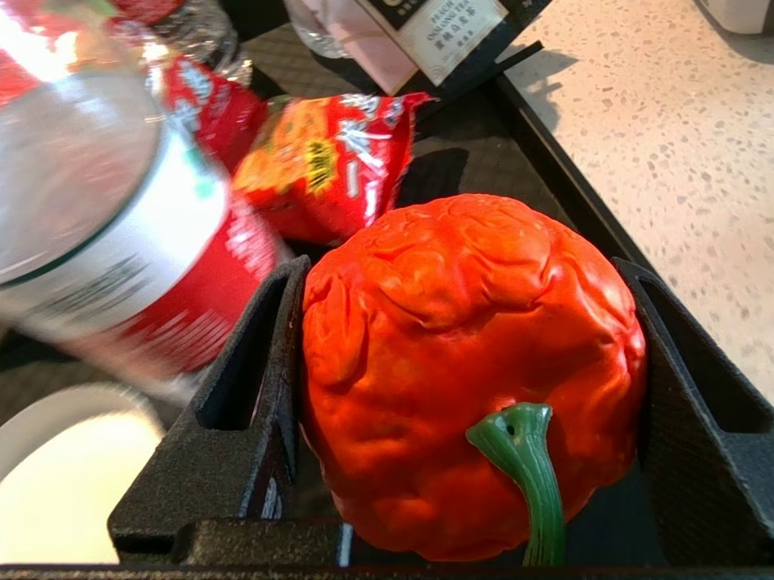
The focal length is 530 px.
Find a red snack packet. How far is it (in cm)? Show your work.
Location: (318, 174)
Edges: (297, 239), (346, 95)
Apparent size = √((346 − 297)² + (239 − 95)²) = 152 px
Actual size ≈ 6.7 cm
Depth = focal length × actual size / apparent size = 530 × 6.7 / 152 = 23.4 cm
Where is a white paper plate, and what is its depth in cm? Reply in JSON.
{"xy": [42, 482], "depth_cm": 21.9}
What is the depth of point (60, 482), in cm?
21.6
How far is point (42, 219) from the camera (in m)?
0.112
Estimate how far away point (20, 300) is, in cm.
12.0
